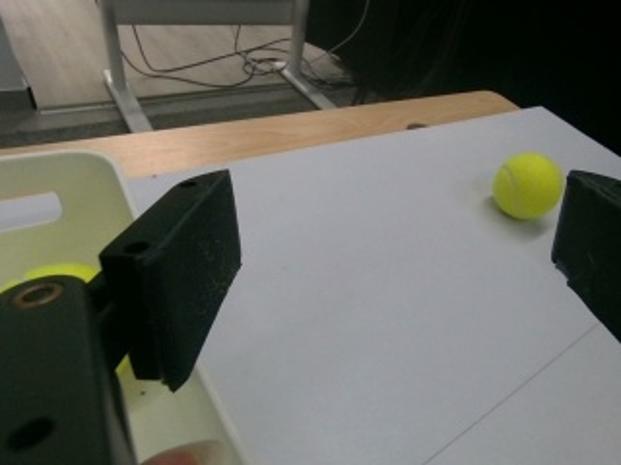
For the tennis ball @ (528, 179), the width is 6.5 cm.
